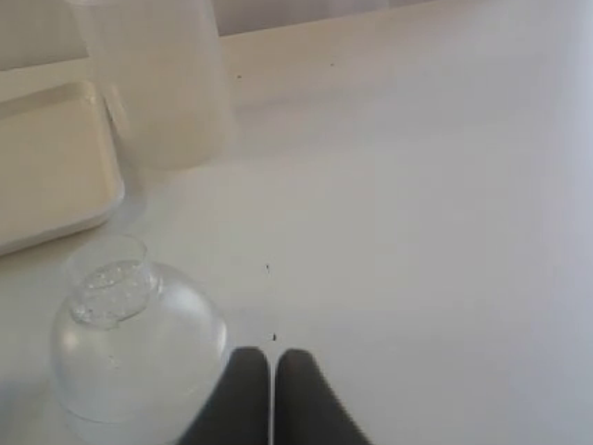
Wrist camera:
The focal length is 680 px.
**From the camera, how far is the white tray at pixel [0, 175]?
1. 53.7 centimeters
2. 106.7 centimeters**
1. 53.7 centimeters

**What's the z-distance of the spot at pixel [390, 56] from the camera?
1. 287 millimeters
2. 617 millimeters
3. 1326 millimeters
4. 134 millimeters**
2. 617 millimeters

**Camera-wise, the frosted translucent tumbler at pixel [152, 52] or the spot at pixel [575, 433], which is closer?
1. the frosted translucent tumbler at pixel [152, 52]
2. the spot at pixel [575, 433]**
2. the spot at pixel [575, 433]

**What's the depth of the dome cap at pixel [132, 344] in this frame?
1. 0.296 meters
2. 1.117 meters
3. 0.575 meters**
1. 0.296 meters

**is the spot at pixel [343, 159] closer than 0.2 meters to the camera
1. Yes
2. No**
2. No

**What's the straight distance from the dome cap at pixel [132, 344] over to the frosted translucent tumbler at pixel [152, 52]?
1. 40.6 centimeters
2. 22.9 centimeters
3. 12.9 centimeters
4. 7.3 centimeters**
2. 22.9 centimeters

